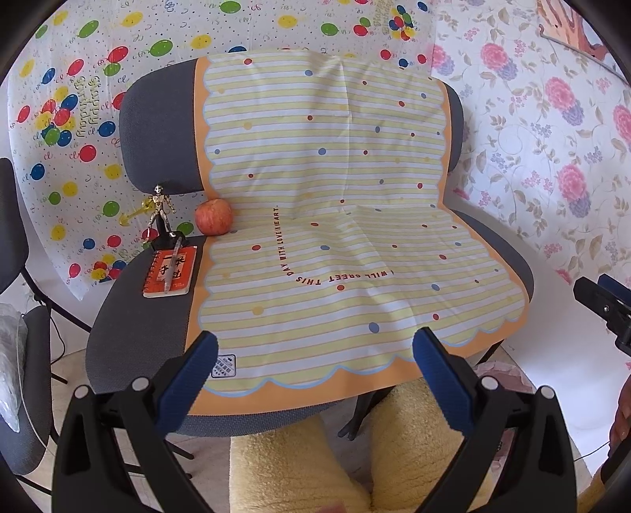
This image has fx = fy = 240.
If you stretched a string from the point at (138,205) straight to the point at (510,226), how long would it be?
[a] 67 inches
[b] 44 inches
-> [b] 44 inches
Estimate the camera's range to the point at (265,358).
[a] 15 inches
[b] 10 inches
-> [b] 10 inches
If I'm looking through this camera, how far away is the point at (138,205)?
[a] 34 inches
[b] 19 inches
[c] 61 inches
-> [b] 19 inches
